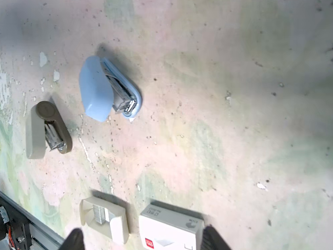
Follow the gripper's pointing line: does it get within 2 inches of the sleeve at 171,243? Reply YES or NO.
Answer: NO
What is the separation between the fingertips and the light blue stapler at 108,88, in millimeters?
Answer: 110
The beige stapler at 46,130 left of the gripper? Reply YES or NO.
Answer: YES
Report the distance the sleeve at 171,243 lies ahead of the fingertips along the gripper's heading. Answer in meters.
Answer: 0.055
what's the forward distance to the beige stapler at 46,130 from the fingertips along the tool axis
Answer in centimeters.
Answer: 17.5
